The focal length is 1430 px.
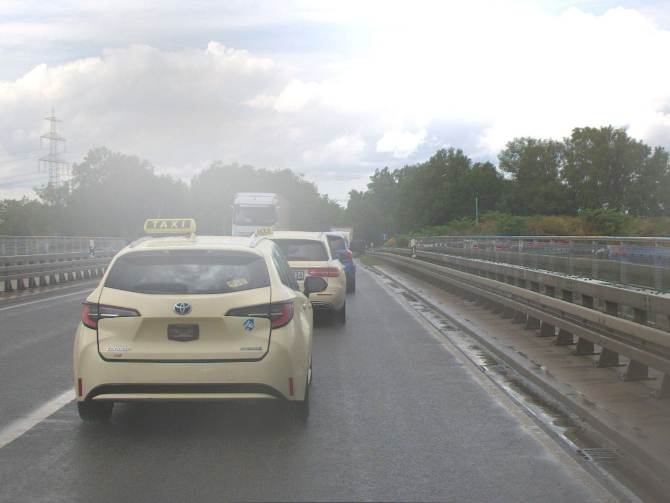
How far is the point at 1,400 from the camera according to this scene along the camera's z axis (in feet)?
40.2

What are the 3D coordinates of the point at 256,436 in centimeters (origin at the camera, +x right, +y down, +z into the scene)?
(-56, 133, 1035)

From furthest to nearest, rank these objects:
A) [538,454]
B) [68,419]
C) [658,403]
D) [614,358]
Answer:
[614,358] > [658,403] > [68,419] > [538,454]

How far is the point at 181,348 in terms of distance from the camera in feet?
32.5

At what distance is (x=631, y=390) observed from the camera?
41.2ft

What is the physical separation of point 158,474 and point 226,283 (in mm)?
3218

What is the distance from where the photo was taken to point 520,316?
22411 mm

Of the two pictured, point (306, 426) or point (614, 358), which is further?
point (614, 358)

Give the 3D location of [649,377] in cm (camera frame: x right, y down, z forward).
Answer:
(286, 113, 1304)

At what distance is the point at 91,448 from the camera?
10.0 metres

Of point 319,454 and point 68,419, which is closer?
point 319,454

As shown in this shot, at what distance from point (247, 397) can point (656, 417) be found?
320 cm

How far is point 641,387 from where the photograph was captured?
12685mm

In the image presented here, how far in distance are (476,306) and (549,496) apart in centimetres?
1812

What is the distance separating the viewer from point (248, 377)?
32.6 feet

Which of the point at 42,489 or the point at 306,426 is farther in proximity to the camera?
the point at 306,426

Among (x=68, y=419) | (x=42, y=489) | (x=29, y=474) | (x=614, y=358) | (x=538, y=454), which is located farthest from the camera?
(x=614, y=358)

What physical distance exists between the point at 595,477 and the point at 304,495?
190 centimetres

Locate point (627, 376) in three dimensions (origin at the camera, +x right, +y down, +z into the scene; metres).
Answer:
(2.78, 1.18, 13.62)

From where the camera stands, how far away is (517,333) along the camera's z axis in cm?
1939

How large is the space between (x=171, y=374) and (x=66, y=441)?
920 mm

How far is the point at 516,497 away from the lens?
8.13 metres

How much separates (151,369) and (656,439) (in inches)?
138
